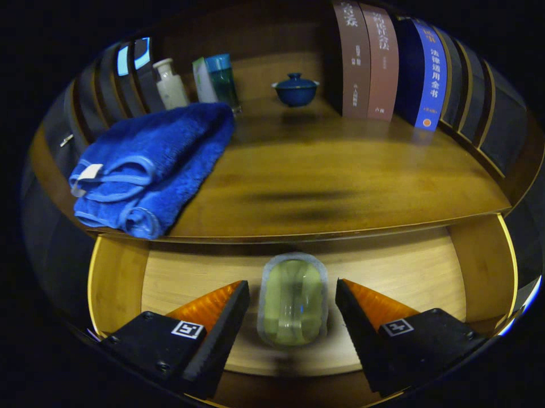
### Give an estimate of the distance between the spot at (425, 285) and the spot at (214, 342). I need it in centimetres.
22.8 cm

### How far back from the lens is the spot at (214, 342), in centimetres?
5.7 cm

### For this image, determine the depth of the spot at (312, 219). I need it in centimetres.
11.8 cm

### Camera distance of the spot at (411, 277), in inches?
6.1 in

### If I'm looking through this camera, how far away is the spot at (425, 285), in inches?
5.6 in

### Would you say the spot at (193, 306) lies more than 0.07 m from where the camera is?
yep

